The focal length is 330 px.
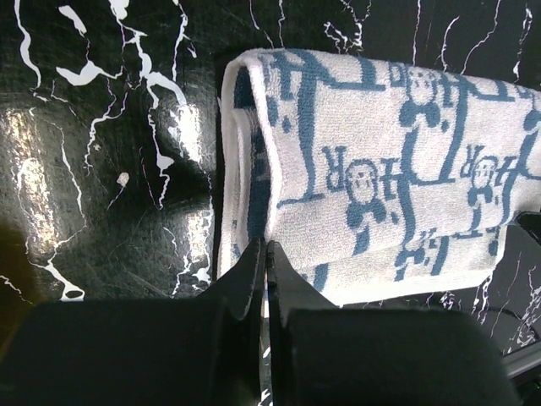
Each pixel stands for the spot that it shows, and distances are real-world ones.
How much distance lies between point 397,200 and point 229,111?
107mm

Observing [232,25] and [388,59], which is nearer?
[232,25]

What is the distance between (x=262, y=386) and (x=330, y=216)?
8.6 centimetres

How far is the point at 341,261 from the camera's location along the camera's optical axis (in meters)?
0.212

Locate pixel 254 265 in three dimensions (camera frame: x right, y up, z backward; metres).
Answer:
(-0.006, -0.019, -0.106)

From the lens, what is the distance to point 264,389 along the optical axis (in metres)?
0.107

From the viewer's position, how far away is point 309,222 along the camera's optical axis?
0.521 feet

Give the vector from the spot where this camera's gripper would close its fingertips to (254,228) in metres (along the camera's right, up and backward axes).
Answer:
(-0.007, 0.008, -0.012)

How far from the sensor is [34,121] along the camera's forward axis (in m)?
0.137

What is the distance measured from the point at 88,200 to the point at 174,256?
0.053 meters

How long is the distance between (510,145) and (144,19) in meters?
0.238

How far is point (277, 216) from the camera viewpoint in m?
0.150

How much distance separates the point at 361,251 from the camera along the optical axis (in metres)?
0.179

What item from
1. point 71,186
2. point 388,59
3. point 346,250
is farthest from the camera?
point 388,59

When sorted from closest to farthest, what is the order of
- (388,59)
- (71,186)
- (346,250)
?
(71,186), (346,250), (388,59)

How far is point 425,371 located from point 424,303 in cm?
30.0

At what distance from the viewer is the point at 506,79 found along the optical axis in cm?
24.0

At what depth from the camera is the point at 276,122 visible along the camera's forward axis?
145 mm

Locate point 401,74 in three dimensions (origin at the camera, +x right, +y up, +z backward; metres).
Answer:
(0.070, 0.071, -0.176)

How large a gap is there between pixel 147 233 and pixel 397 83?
0.507 feet

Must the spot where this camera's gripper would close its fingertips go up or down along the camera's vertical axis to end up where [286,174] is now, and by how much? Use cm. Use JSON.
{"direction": "up", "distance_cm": 3.3}

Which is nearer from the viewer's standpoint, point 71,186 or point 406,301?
point 71,186

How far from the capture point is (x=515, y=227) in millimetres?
312

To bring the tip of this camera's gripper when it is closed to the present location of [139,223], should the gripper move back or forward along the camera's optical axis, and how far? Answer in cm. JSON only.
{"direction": "forward", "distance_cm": 2.0}

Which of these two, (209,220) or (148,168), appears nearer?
(148,168)

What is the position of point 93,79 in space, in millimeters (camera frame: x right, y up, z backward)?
(-77, 55, -140)

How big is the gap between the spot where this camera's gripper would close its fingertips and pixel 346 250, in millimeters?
47
